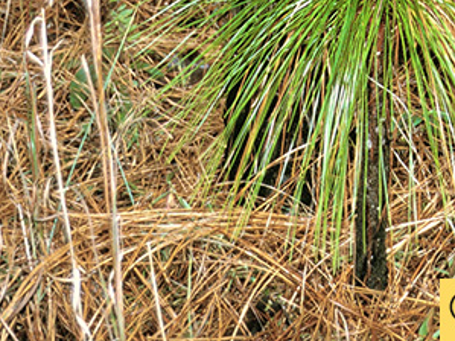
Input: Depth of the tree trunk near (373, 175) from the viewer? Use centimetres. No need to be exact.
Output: 181 centimetres
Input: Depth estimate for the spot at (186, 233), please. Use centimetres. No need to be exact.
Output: 195 centimetres
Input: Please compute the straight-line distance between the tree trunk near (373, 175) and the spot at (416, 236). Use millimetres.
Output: 185 millimetres
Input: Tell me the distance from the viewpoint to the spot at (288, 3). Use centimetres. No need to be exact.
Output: 172 centimetres
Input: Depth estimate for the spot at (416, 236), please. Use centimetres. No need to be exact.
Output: 196 centimetres
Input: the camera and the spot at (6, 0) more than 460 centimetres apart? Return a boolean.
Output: false
